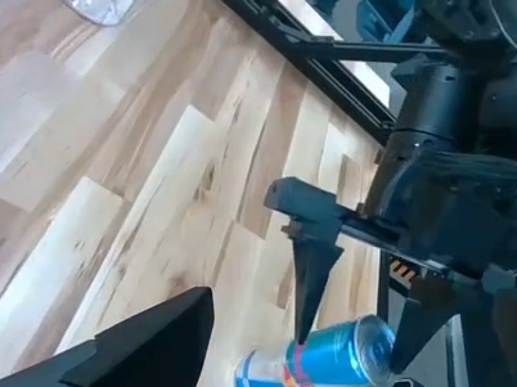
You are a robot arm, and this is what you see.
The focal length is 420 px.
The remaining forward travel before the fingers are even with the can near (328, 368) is 15.1 centimetres.
